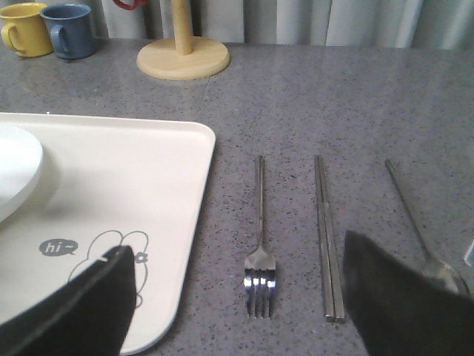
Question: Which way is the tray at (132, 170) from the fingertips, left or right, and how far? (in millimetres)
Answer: Left: 111 millimeters.

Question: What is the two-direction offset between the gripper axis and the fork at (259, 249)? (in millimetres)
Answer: Right: 16 millimeters; down: 95 millimeters.

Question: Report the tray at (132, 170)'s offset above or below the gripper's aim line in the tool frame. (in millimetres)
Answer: Down: 64 millimeters.

